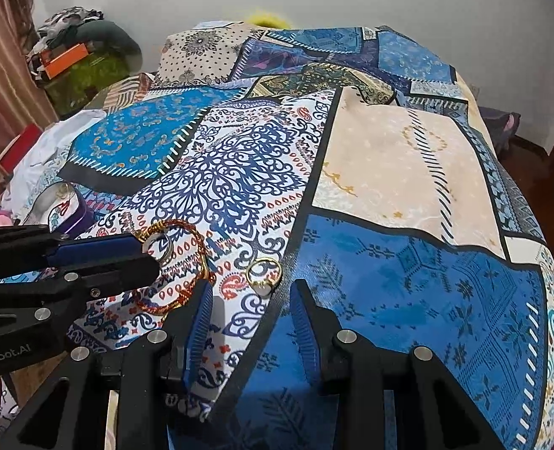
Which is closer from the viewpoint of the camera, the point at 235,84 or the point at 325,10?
the point at 235,84

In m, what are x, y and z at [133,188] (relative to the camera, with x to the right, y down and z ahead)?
(-0.153, -0.040, 0.247)

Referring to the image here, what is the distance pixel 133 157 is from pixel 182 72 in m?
0.374

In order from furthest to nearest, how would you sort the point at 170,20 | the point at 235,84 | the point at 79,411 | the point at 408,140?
the point at 170,20 > the point at 235,84 > the point at 408,140 > the point at 79,411

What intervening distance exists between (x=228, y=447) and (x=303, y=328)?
55 mm

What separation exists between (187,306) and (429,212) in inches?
6.45

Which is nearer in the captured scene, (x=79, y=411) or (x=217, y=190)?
(x=79, y=411)

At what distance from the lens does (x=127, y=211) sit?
0.169 meters

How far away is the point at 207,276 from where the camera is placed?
132 millimetres

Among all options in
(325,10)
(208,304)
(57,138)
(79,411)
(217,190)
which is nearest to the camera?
(79,411)

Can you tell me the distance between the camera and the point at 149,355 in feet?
0.209

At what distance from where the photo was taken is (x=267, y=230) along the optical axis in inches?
5.97

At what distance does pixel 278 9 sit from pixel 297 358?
152.1 cm

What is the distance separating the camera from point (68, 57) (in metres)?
0.883

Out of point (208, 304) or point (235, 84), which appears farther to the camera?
point (235, 84)

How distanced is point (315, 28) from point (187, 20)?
0.750 metres

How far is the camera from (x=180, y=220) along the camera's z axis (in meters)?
0.157

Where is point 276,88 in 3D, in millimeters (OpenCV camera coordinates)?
(4, -222, 385)

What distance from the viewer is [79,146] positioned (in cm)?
29.0

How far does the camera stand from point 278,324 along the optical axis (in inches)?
4.55

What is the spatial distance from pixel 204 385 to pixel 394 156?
227 mm

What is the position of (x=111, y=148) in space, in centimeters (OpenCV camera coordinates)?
(-22.5, -10.7, 29.5)

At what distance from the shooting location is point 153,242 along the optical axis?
0.506ft
